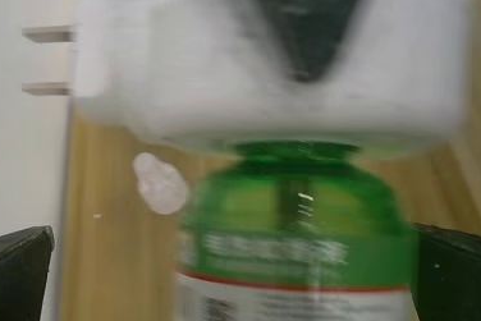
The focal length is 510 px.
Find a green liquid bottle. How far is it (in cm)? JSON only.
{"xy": [294, 279], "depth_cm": 7.6}
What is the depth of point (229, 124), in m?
0.07
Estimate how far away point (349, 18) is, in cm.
6.4
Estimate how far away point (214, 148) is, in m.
0.08
